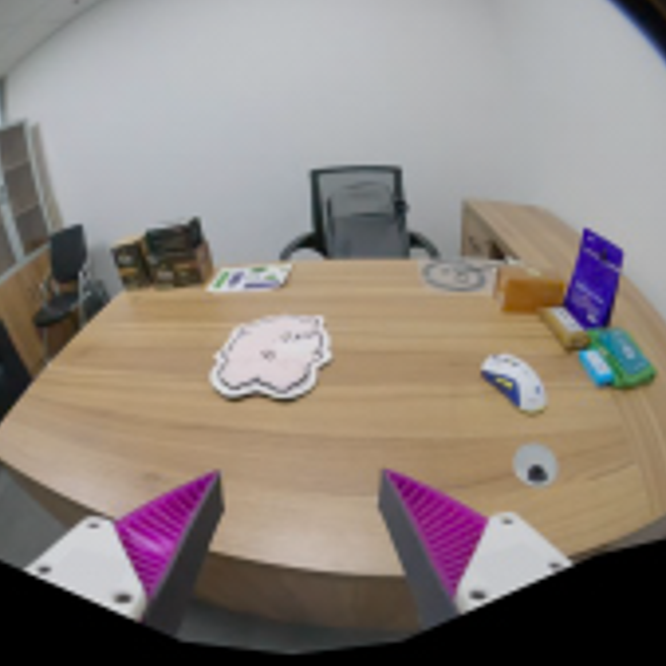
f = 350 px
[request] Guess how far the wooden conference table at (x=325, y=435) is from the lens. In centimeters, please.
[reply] 42.7
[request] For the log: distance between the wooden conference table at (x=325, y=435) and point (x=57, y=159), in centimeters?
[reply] 275.1
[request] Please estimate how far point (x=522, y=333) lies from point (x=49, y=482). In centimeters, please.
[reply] 83.7
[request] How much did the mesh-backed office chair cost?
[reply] I can't tell the chair's price from a photo.
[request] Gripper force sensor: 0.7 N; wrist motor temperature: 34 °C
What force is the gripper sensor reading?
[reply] 0.7 N
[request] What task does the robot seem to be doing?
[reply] Possibly getting ready to pick something up from the desk
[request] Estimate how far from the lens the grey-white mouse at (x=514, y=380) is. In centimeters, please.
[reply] 43.9
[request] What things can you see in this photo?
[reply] A wooden desk, chairs, a computer mouse, a pale pink cloud-shaped mat, a purple package, other small packages, dark boxes, a cabinet and two gripper fingers
